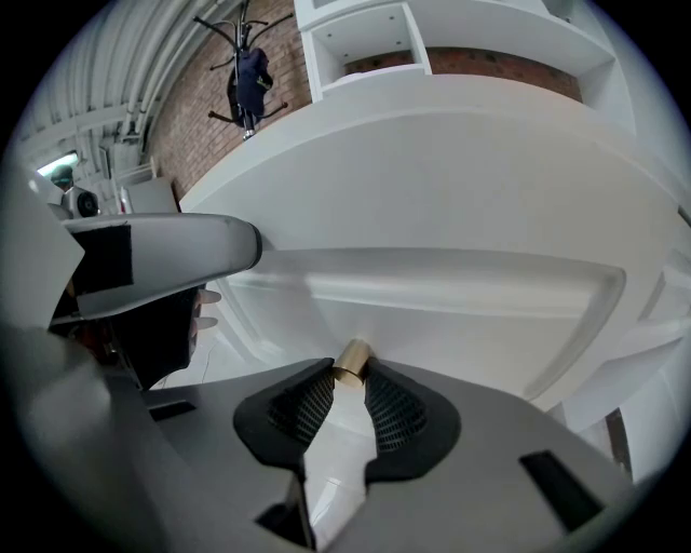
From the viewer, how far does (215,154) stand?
33.53 inches

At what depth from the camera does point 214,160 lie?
2.883 ft
